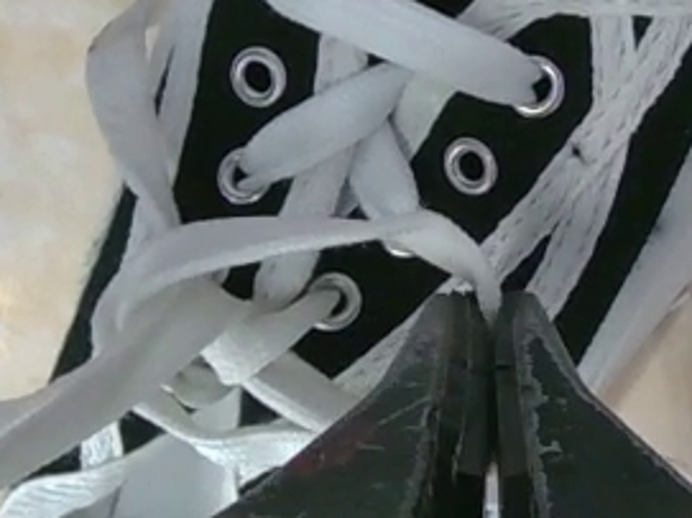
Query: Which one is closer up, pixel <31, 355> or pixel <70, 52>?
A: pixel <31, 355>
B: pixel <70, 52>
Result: B
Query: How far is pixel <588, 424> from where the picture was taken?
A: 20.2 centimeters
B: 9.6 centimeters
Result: B
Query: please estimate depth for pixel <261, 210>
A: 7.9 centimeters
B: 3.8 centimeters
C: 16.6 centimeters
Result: C
